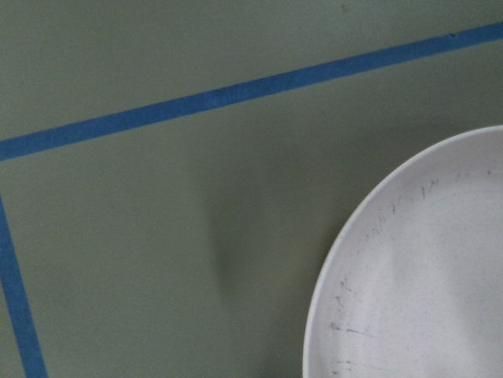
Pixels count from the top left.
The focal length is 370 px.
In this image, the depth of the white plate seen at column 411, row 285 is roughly 19cm.
